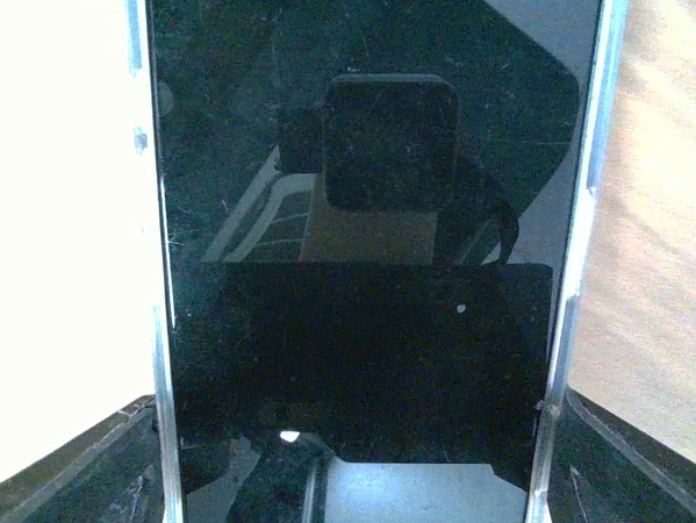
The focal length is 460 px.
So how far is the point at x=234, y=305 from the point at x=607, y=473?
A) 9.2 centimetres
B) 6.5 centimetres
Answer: B
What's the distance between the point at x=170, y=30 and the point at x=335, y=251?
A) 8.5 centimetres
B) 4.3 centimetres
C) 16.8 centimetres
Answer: B
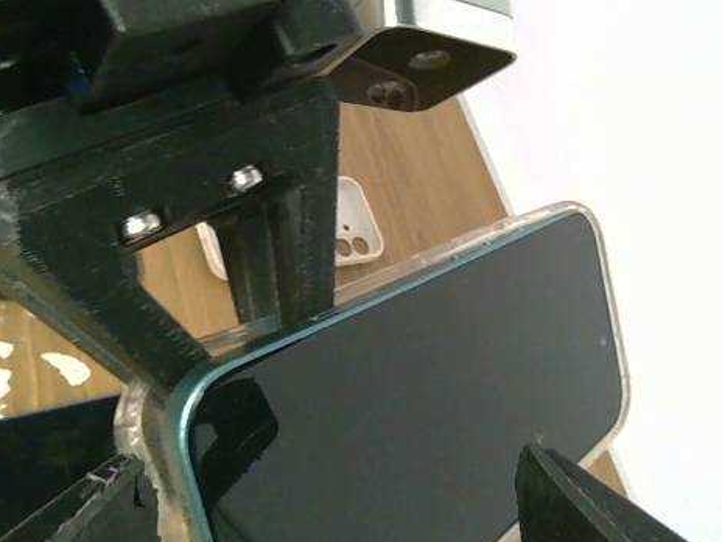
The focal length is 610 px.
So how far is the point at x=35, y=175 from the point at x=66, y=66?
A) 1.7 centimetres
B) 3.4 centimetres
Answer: A
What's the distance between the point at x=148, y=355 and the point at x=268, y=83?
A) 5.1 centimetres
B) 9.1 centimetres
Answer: A
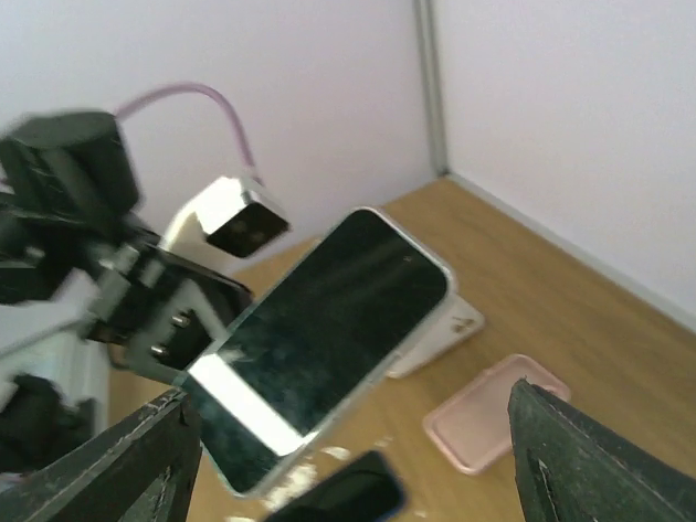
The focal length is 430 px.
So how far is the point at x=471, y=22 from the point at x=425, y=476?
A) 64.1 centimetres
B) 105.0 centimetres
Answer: A
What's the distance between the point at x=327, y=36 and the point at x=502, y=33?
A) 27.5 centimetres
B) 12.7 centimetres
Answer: A
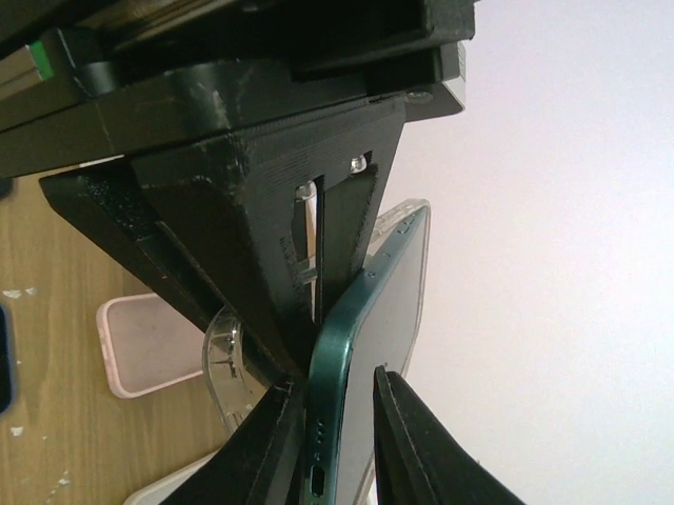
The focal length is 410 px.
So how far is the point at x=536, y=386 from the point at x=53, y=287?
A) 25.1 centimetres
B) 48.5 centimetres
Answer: B
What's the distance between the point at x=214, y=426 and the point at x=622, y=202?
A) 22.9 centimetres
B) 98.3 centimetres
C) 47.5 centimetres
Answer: C
